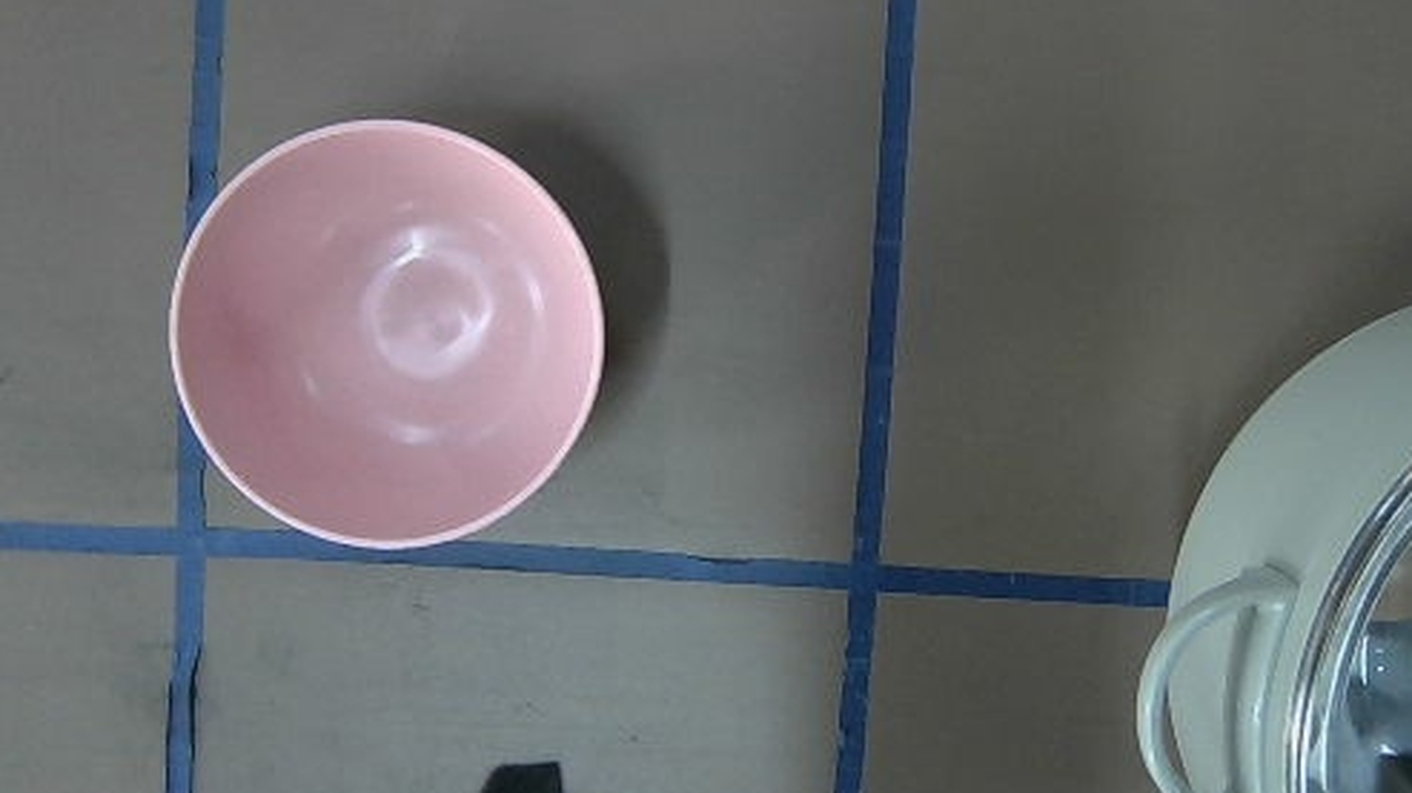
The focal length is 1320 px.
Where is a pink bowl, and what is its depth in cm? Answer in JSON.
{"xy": [385, 330], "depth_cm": 45.9}
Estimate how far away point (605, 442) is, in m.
0.47
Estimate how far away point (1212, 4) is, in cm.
47.0
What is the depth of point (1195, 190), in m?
0.47
